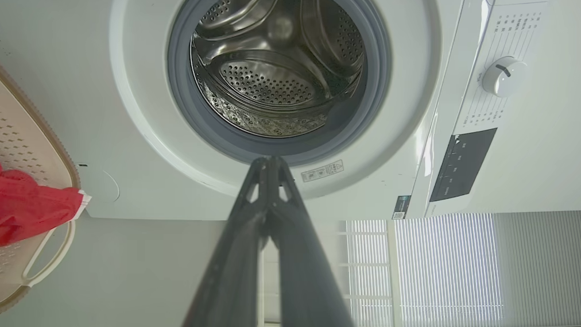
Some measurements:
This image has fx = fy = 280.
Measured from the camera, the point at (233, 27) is 737 mm away.
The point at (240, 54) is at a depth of 779 mm.
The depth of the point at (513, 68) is 408 mm.
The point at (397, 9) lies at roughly 375 mm from the camera.
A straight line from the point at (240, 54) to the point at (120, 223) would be 593 mm long.
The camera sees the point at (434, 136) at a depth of 484 mm.
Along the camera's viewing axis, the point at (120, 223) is 782 mm out.
